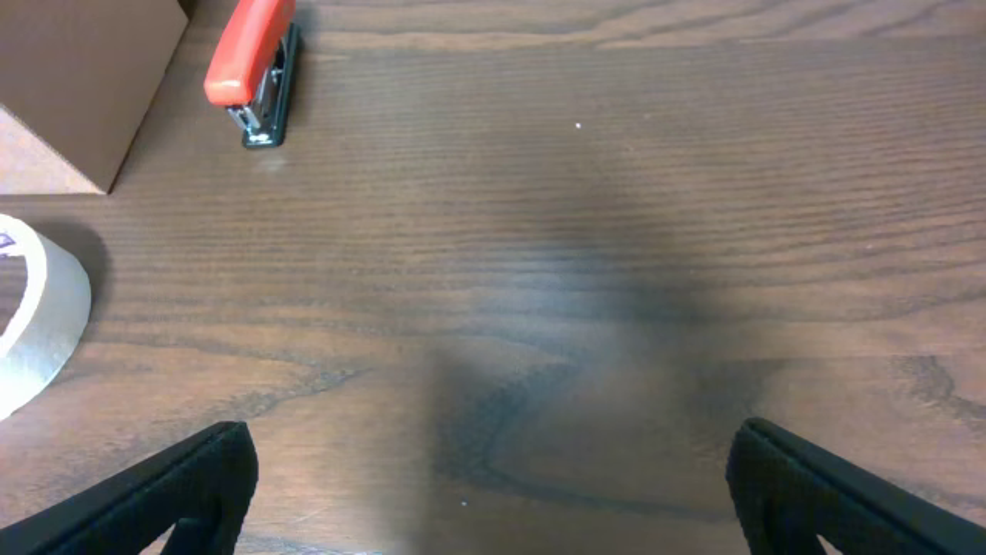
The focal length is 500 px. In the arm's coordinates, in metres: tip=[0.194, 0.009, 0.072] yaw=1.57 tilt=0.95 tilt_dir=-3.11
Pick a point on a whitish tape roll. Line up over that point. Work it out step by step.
Whitish tape roll: at (39, 339)
Going straight down, the gripper lands at: (501, 504)
Gap right in the picture ≈ -0.175 m
Gap up in the picture ≈ 0.055 m
Picture right, in the arm's axes = (cos(yaw), sin(yaw)) = (cos(1.57), sin(1.57)) = (0.001, 1.000)
Picture up, in the arm's axes = (-sin(yaw), cos(yaw)) = (-1.000, 0.001)
Move = gap right × picture right + gap up × picture up = -0.175 × (0.001, 1.000) + 0.055 × (-1.000, 0.001) = (-0.055, -0.175) m
New position = tip + move = (0.194, 0.009) + (-0.055, -0.175) = (0.139, -0.166) m
Length of the move = √((-0.055)² + (-0.175)²) = 0.183 m
Lined up to begin with (within 0.02 m)? 0.183 ≥ 0.02, so no
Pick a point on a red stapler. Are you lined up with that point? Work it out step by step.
Red stapler: at (251, 68)
Going straight down, the gripper lands at: (501, 504)
Gap right in the picture ≈ -0.111 m
Gap up in the picture ≈ 0.177 m
Picture right, in the arm's axes = (cos(yaw), sin(yaw)) = (cos(1.57), sin(1.57)) = (0.001, 1.000)
Picture up, in the arm's axes = (-sin(yaw), cos(yaw)) = (-1.000, 0.001)
Move = gap right × picture right + gap up × picture up = -0.111 × (0.001, 1.000) + 0.177 × (-1.000, 0.001) = (-0.177, -0.111) m
New position = tip + move = (0.194, 0.009) + (-0.177, -0.111) = (0.017, -0.102) m
Length of the move = √((-0.177)² + (-0.111)²) = 0.209 m
Lined up (within 0.02 m)? 0.209 ≥ 0.02, so no
